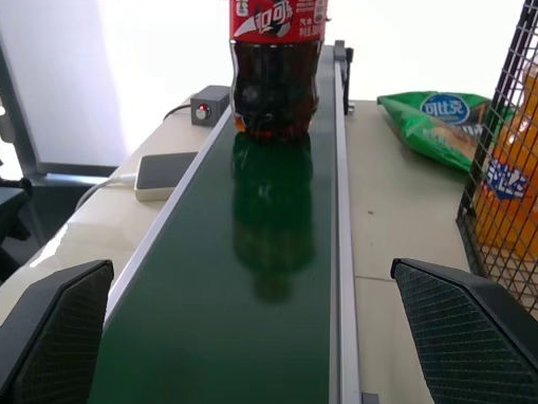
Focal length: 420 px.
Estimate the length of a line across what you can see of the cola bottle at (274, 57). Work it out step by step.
Physical size ≈ 5.2 cm
Edges: (233, 57), (318, 57)
Size in the image = 318 - 233 = 85 px
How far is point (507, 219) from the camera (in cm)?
26.8
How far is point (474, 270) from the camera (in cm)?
27.6
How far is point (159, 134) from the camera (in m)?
0.52
